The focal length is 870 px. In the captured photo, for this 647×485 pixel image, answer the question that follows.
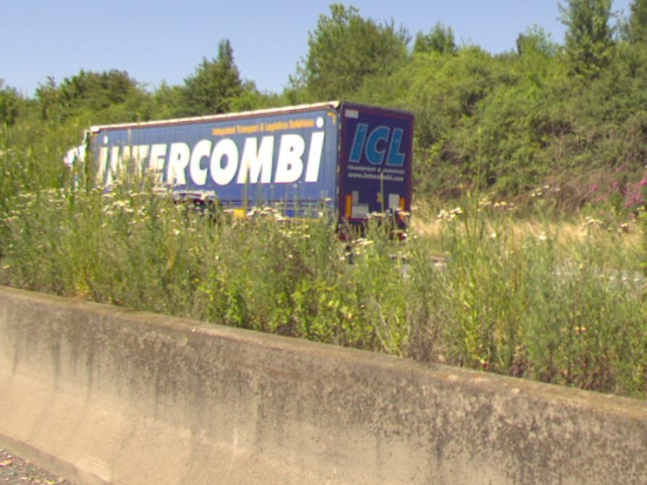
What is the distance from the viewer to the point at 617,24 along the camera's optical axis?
3357 cm

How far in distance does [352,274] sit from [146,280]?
1.18 meters

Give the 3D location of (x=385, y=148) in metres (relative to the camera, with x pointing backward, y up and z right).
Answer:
(-20.40, 2.15, 1.49)

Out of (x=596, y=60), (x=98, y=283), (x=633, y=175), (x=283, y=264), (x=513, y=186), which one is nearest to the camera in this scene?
(x=283, y=264)

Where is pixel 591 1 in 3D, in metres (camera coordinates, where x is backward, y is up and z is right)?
(-33.79, 9.59, 10.92)

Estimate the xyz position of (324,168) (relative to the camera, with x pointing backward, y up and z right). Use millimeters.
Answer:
(-22179, 1831, 85)

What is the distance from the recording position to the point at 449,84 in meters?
37.9

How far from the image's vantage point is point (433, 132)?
20.9m

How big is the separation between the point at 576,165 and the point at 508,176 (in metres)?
2.53

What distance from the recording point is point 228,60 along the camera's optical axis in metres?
56.6

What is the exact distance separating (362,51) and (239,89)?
11760 mm

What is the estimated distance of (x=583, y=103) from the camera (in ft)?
103

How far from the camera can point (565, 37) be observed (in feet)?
119

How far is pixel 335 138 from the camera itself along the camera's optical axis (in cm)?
2190

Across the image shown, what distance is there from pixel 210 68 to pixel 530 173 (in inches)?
1105

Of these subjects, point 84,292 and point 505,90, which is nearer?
point 84,292

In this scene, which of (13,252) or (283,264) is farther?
(13,252)

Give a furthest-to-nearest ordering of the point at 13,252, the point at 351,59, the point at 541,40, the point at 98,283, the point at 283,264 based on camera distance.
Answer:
the point at 351,59, the point at 541,40, the point at 13,252, the point at 98,283, the point at 283,264

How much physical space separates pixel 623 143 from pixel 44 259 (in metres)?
24.7

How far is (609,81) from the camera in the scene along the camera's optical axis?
30.0 m

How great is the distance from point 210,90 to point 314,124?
31.4 meters

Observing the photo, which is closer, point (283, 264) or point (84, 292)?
point (283, 264)

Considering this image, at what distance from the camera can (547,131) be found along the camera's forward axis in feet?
105
